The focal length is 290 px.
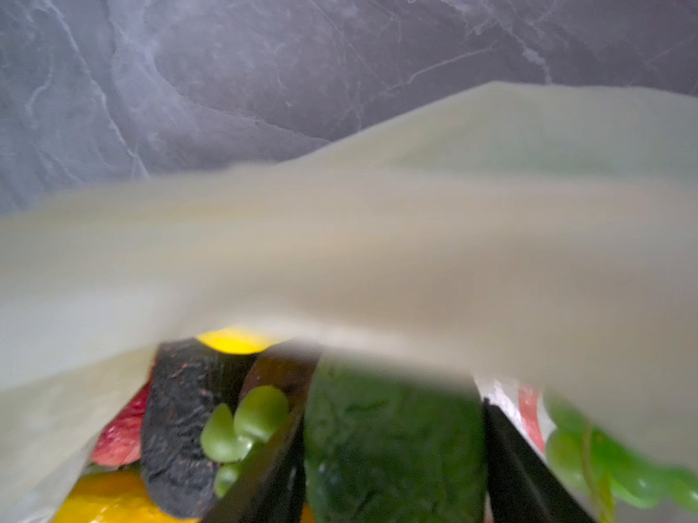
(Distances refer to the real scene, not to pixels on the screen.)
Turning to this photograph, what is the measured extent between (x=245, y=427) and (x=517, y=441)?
0.271ft

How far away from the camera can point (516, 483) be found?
64 millimetres

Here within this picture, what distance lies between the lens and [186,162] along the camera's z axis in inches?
7.50

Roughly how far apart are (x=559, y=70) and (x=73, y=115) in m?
0.287

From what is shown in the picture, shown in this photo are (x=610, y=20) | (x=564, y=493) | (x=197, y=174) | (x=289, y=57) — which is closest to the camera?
(x=564, y=493)

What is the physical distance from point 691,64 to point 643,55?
20mm

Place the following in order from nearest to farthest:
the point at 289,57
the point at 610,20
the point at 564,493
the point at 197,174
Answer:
1. the point at 564,493
2. the point at 610,20
3. the point at 289,57
4. the point at 197,174

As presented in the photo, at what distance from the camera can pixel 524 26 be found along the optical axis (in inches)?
5.05

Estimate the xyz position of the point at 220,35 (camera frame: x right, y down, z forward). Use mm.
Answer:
(-73, -123, 180)

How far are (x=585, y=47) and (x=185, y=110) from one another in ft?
0.714

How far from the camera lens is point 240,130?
0.178 metres

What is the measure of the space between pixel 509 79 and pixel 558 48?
2.5cm

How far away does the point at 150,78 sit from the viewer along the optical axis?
0.642 ft

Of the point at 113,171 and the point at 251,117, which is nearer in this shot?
the point at 251,117

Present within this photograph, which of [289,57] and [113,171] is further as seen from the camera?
[113,171]

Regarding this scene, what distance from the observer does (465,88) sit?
13.8 centimetres

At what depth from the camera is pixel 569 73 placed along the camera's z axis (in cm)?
12.3

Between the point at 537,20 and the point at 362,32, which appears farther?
the point at 362,32

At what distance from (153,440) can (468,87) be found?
20.7 cm

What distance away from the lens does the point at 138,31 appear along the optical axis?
197mm

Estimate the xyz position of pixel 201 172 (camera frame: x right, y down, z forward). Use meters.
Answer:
(-0.085, -0.050, 0.187)

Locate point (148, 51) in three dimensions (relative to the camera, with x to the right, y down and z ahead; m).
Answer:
(-0.119, -0.119, 0.195)

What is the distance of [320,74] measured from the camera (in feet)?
0.530
